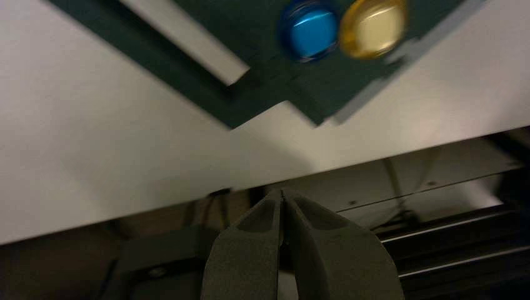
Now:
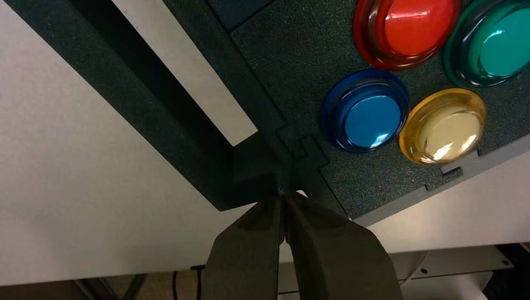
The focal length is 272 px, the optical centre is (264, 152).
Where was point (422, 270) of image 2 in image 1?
[429, 183]
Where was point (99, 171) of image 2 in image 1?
[110, 114]
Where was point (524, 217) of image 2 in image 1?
[506, 103]
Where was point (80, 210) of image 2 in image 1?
[104, 152]
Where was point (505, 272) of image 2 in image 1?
[511, 173]
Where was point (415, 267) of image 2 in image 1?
[422, 182]
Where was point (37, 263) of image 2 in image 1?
[83, 204]
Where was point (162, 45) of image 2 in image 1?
out of view
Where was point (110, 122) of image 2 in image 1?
[109, 66]
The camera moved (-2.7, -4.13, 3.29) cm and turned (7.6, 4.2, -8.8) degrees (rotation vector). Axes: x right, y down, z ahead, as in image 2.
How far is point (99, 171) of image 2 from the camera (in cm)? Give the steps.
In image 1: (110, 114)
Lens distortion: small
With the camera's turn undone = (110, 114) rotated by (-7.6, -4.2, 8.8) degrees = (90, 124)
Disparity in y = 124 − 171 = -47 px
Pixels from centre = 124 − 152 = -28 px
Depth = (focal length × move down − pixels from centre × move ahead) ÷ disparity = (272 × (-4.13) − (-28) × 3.29) ÷ (-47) = (-1123.36 − (-92.12)) ÷ (-47) = -1031.24 ÷ (-47) = 21.9 cm
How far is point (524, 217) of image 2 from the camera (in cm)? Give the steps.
In image 1: (506, 103)
Lens distortion: small
With the camera's turn undone = (506, 103) rotated by (-7.6, -4.2, 8.8) degrees = (473, 175)
Disparity in x = 473 − 524 = -51 px
Pixels from centre = 473 − 264 = 209 px
Depth = (focal length × move right − pixels from centre × move ahead) ÷ disparity = (272 × (-2.7) − 209 × 3.29) ÷ (-51) = (-734.4 − 687.61) ÷ (-51) = -1422.01 ÷ (-51) = 27.9 cm
